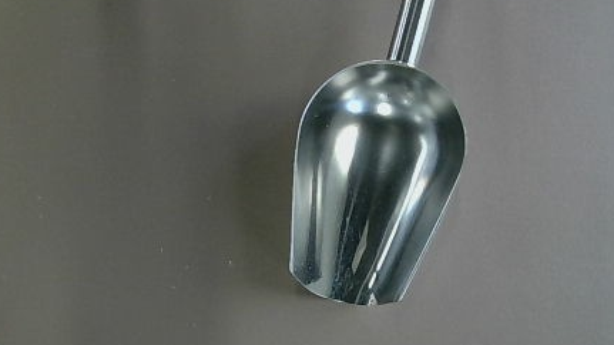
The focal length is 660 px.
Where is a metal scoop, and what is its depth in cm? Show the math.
Position in the image: (382, 138)
Edge pixels: (330, 78), (461, 122)
Apparent size = √((461 − 330)² + (122 − 78)²) = 138 px
Actual size ≈ 8.0 cm
Depth = focal length × actual size / apparent size = 660 × 8.0 / 138 = 38.3 cm
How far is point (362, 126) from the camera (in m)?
0.399
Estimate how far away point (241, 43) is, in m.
0.421
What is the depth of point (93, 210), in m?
0.415
